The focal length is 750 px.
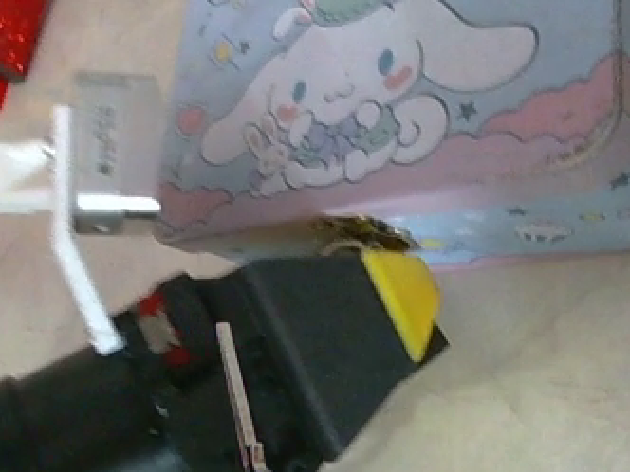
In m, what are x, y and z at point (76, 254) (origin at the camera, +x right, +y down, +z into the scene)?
(-0.063, 0.005, 0.192)

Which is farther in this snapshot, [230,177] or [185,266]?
[185,266]

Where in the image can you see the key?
(238, 408)

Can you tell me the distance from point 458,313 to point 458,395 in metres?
0.03

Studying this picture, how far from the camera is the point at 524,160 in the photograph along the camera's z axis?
0.18 meters

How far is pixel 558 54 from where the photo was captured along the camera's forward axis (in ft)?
0.62

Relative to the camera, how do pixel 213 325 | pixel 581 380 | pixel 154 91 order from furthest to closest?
pixel 581 380
pixel 154 91
pixel 213 325

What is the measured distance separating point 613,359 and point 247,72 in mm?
154

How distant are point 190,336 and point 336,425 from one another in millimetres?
48

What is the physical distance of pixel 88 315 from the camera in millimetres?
190

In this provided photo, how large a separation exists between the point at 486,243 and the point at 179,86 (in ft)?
0.44

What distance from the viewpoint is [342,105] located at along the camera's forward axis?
0.761 ft

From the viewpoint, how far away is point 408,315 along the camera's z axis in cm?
21.5

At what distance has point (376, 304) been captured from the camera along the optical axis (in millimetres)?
211

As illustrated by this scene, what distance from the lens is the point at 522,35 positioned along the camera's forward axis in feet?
0.64

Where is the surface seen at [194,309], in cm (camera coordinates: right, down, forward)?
(-3.0, 1.9, 18.5)

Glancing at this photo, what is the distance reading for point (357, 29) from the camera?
237mm

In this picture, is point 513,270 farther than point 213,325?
Yes
